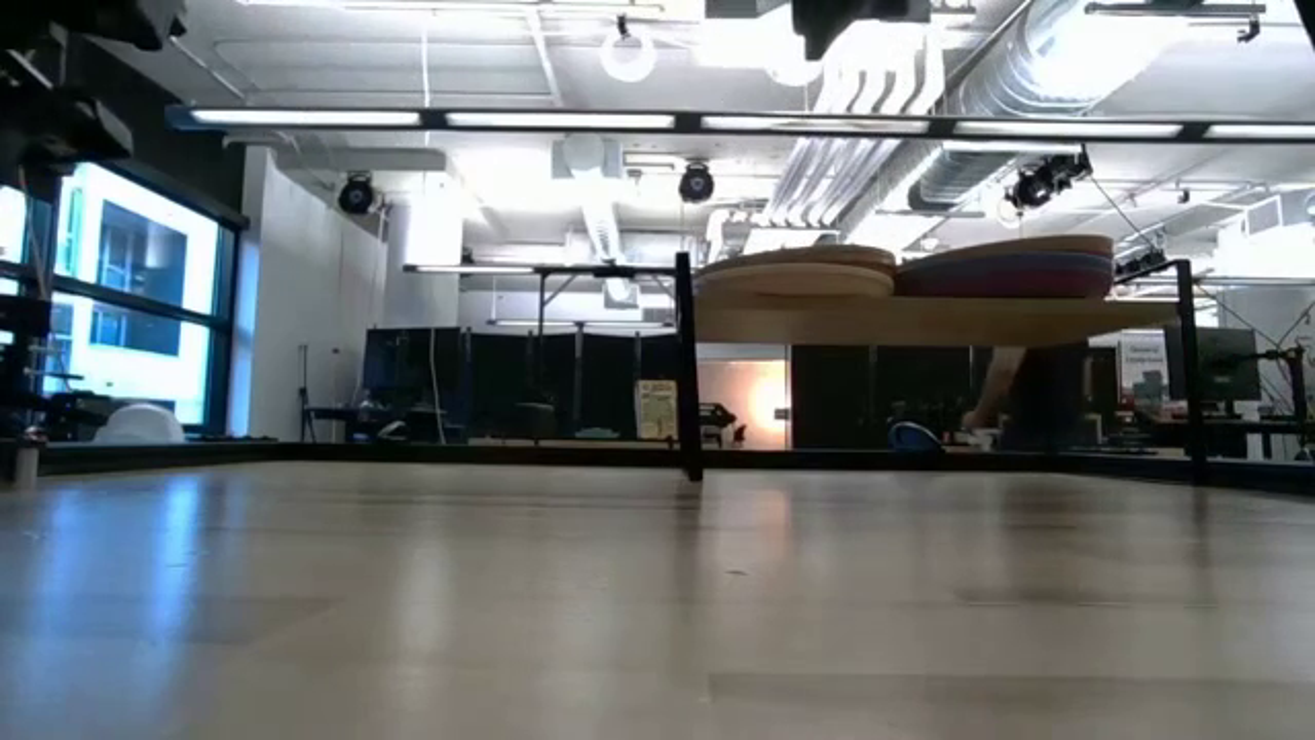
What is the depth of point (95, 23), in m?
0.29
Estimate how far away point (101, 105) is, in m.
0.32
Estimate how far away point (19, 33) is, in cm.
28.9
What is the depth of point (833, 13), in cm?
37.2
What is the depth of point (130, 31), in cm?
29.5
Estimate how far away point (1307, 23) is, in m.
0.40
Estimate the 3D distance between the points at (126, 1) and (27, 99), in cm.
6.1
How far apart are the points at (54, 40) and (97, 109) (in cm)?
3.3
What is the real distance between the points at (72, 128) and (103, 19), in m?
0.09
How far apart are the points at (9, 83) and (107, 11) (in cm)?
5.0
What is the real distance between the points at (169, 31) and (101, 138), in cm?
8.3
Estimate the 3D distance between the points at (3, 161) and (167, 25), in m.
0.09
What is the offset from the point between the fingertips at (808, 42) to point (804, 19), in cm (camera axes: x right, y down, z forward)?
-0.5, -0.6, -1.1
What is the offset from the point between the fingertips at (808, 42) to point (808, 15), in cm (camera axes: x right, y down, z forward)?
-0.3, -0.8, -1.3
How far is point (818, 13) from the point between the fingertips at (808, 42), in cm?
1.7
